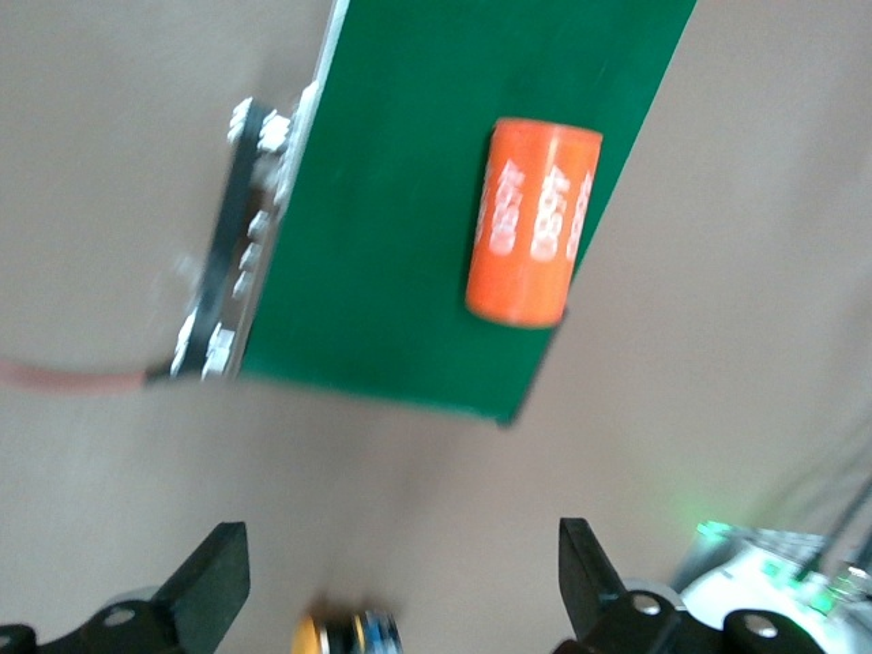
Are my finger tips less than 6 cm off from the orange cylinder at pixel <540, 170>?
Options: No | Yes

No

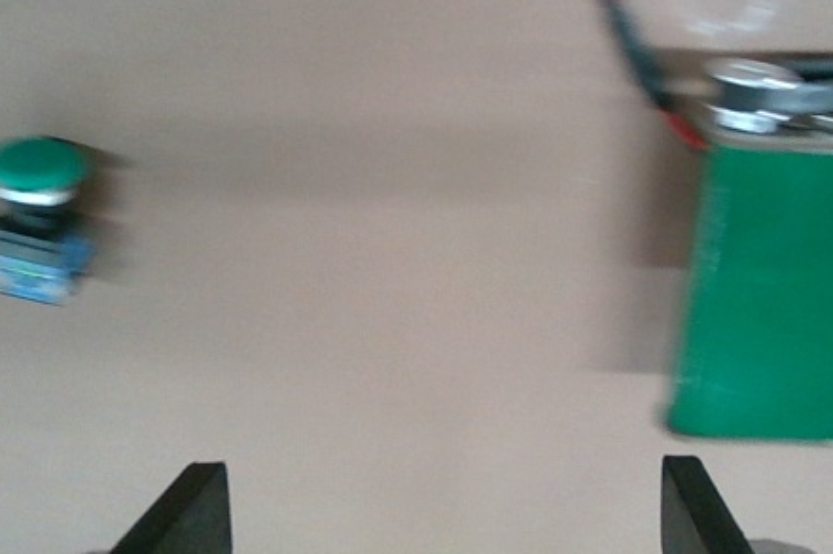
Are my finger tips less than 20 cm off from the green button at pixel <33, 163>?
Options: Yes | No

No

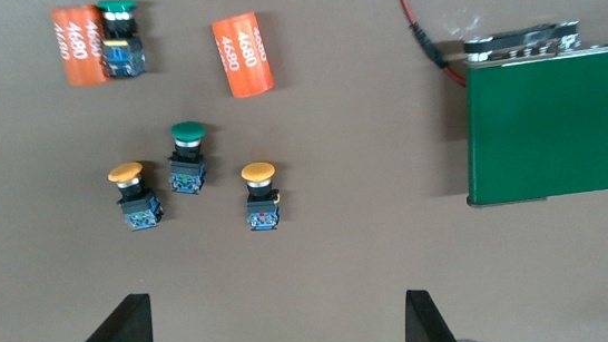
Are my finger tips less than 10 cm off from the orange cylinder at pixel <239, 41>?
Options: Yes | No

No

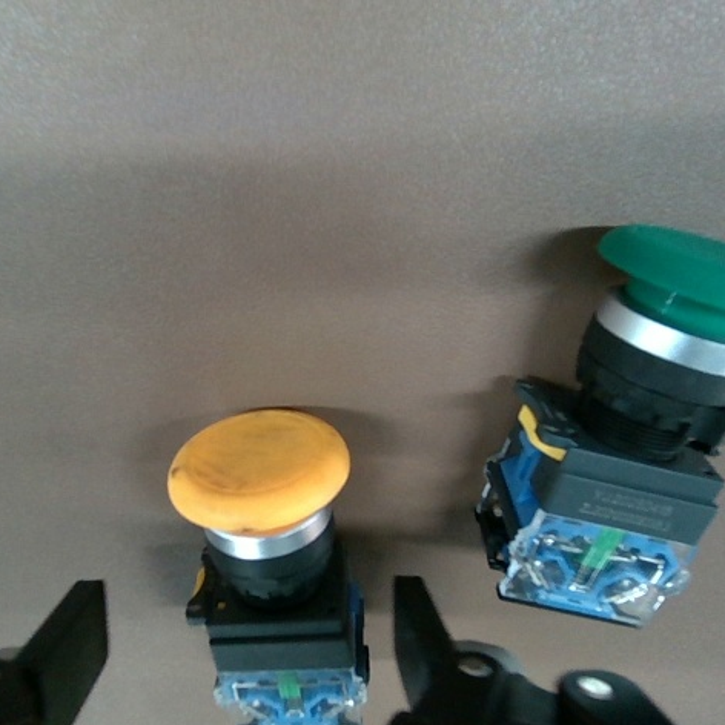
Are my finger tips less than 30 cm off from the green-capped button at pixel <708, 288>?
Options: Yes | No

Yes

